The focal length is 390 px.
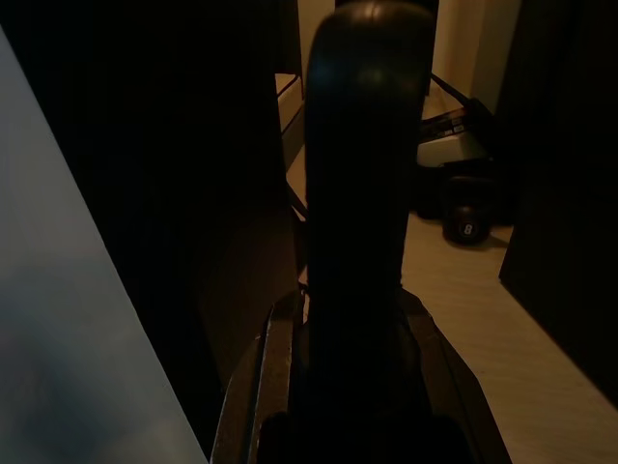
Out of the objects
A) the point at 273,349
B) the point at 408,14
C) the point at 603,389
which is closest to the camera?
the point at 408,14

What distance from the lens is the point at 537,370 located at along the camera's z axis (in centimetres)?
86.7

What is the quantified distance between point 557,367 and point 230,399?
1029mm

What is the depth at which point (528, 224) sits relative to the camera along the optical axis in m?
0.931

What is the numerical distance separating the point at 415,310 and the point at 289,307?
28 millimetres

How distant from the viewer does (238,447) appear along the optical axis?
6.3 centimetres

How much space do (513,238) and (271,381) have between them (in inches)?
41.62

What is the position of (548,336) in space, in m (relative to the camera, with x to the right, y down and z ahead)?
(0.574, 0.263, 0.927)

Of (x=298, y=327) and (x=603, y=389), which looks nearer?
(x=298, y=327)

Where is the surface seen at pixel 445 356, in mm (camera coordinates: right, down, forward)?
(27, 25, 76)

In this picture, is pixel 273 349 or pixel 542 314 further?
pixel 542 314

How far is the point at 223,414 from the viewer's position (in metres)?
0.068

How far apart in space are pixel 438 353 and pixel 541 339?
102.9 centimetres

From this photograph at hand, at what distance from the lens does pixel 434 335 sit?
8.0cm

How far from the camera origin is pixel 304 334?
76 mm

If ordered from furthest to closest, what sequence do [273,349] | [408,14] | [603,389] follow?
[603,389] → [273,349] → [408,14]

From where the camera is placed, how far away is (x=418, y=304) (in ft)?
0.289

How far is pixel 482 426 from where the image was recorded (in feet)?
0.213

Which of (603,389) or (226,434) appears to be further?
(603,389)

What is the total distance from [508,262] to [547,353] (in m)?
0.236

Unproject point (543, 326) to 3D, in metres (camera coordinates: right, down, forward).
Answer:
(0.568, 0.240, 0.939)

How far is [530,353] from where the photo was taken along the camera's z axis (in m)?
0.897
